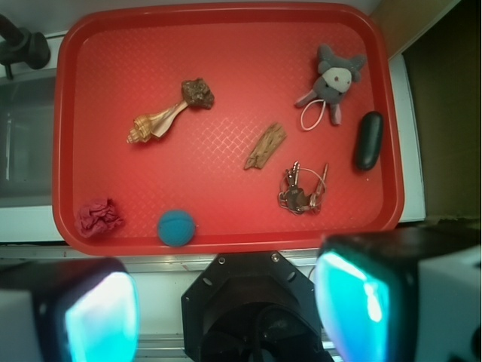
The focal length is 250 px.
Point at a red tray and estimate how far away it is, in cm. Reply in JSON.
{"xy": [225, 23], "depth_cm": 30.4}
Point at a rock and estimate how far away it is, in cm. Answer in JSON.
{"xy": [198, 92], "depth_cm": 27.7}
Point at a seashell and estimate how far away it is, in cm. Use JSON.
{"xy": [154, 124], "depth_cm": 27.8}
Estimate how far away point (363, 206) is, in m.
0.291
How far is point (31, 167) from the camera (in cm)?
29.8
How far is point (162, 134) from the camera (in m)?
0.280
